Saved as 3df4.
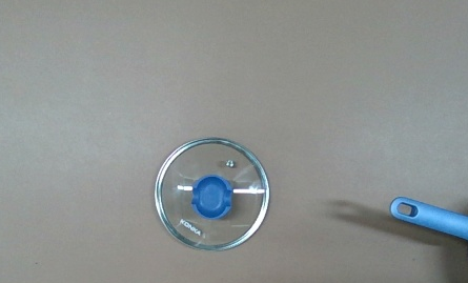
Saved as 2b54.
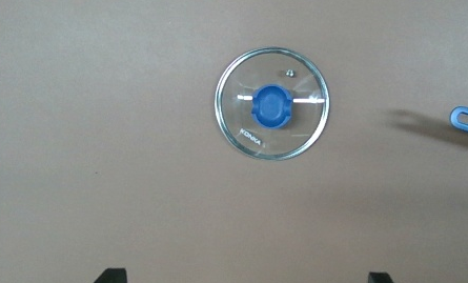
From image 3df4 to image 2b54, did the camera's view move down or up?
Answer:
Down.
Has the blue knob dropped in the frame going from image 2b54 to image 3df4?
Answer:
Yes.
